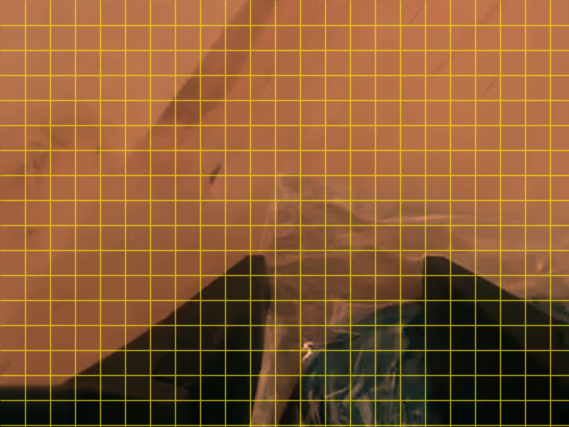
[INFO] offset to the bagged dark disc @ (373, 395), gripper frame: 0.1 inches right, 0.6 inches down, 0.7 inches back
